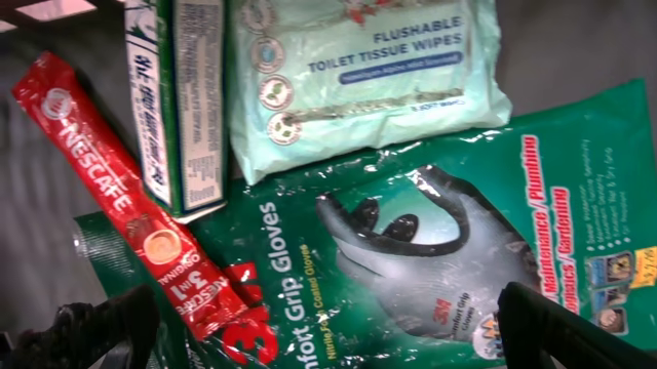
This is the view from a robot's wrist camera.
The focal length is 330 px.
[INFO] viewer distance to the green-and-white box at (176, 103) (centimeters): 11.9
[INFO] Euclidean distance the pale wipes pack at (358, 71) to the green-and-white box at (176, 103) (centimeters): 7.3
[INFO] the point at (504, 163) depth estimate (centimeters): 16.0
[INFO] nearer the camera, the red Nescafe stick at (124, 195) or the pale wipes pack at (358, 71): pale wipes pack
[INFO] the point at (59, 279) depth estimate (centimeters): 18.6
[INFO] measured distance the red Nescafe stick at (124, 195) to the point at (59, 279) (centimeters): 7.4
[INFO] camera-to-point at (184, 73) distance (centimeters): 11.6
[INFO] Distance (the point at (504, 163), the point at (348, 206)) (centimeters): 7.8
